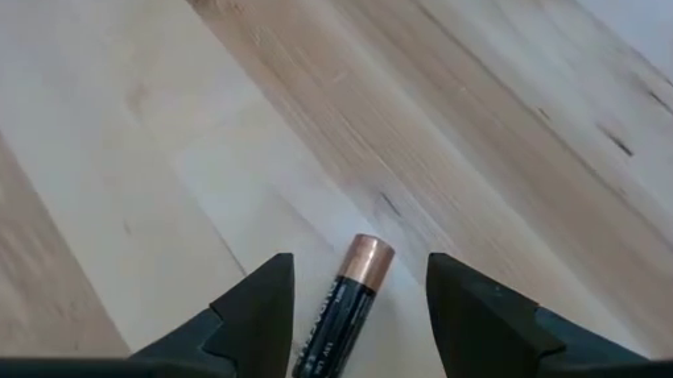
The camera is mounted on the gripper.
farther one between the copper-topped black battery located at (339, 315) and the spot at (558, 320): The copper-topped black battery located at (339, 315)
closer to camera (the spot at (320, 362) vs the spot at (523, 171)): The spot at (320, 362)
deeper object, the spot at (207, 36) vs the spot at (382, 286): The spot at (207, 36)
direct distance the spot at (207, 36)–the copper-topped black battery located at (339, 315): 122mm
